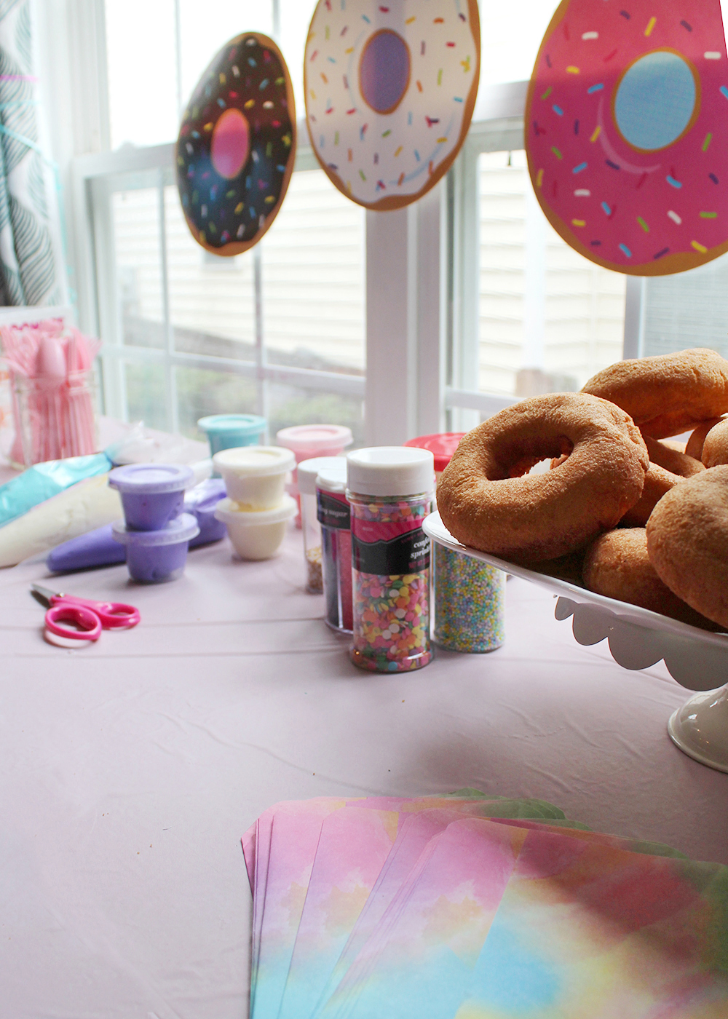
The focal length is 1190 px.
How wide is the confetti sprinkle bottle at 389,557, for grasping purposes? Give it in cm. Return JSON.
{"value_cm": 4.1}

How long is the confetti sprinkle bottle at 389,557? Give it in cm. Return JSON.
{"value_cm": 12.2}

Looking at this photo, what's the depth of the chocolate donut cutout at 236,145? Give it in cm. Return JSON.
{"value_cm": 102.5}

Please report the distance between the lens and the pink scissors at 83,614. Give it in cm. Return JSON.
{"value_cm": 72.7}

How long is the chocolate donut cutout at 236,145, measured along its longest visible side? Give it in cm. Return JSON.
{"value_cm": 19.4}

